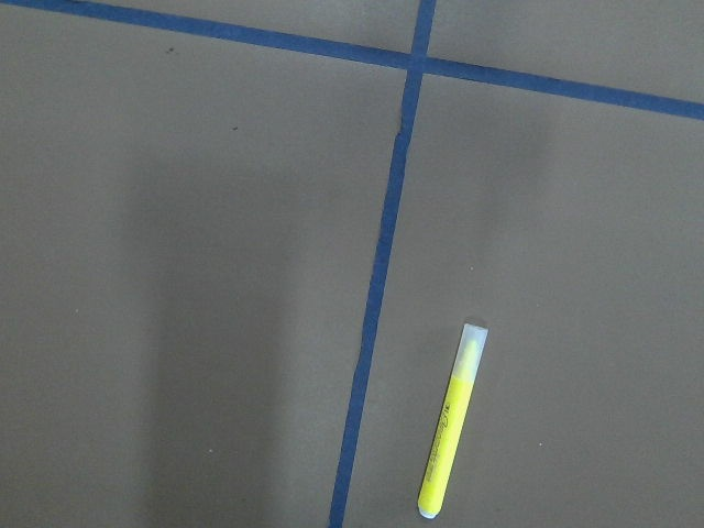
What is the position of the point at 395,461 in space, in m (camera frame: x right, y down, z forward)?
(0.029, 0.136, 0.347)

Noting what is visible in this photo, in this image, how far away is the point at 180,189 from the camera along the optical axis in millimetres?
335

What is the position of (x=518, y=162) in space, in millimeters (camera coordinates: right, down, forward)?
(107, -65, 330)

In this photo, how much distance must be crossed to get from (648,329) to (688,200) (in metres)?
0.088

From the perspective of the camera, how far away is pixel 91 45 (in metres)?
0.329

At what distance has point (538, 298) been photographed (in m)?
0.337

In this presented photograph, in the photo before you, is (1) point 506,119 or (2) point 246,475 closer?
(1) point 506,119

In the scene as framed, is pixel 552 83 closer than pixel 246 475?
Yes

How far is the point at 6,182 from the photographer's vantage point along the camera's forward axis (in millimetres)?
336

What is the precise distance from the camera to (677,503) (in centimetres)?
34.6

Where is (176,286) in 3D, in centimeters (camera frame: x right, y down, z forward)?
(-11.8, 1.6, 34.0)

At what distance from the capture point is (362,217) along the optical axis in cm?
33.5

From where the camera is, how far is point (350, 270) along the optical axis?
0.338m

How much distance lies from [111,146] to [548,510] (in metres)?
0.382

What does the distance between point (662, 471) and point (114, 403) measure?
0.376 metres

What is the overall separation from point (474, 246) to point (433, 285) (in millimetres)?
37

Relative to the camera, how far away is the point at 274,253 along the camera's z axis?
0.338 meters

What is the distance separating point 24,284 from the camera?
34.1 centimetres

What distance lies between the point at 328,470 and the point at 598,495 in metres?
0.186

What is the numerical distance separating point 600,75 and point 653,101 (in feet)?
0.127
